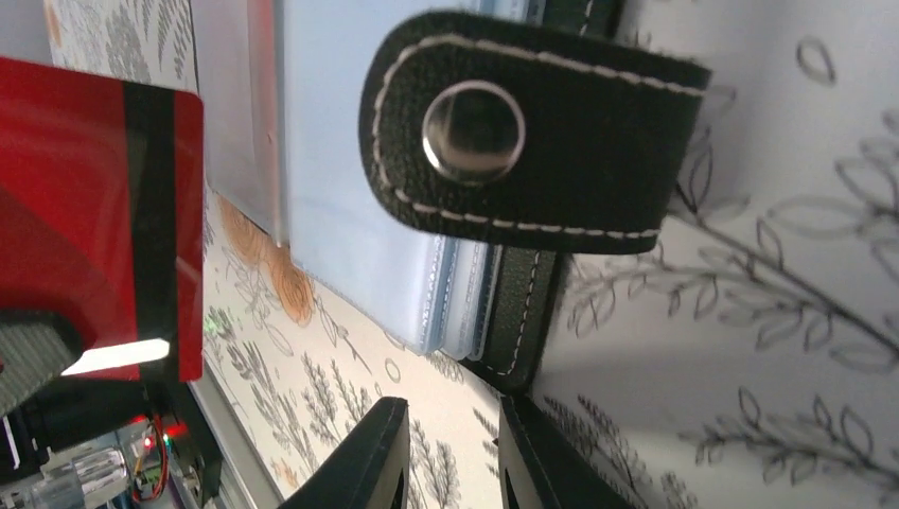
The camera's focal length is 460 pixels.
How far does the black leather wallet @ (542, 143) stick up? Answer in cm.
3.7
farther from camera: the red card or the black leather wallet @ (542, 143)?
red card
